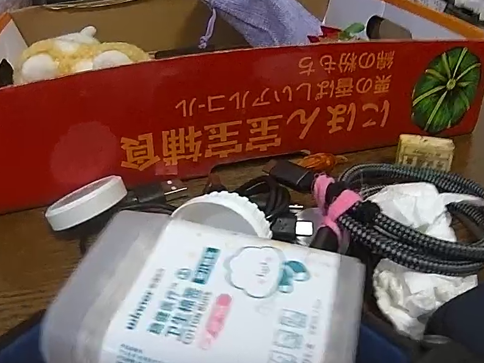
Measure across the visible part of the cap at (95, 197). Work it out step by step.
Real size ≈ 3.9 cm
Opposite edges: (48, 221), (124, 184)
Apparent size = sqrt((124 - 48)^2 + (221 - 184)^2) = 85 px
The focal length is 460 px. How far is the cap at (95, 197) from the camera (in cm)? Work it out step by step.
Distance = focal length * real size / apparent size = 460 * 3.9 / 85 = 21.1 cm
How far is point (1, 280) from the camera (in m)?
0.20
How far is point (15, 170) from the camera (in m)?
0.22
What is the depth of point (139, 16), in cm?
40.2
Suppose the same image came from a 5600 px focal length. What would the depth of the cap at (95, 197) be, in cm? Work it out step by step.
Distance = focal length * real size / apparent size = 5600 * 3.9 / 85 = 256.9 cm
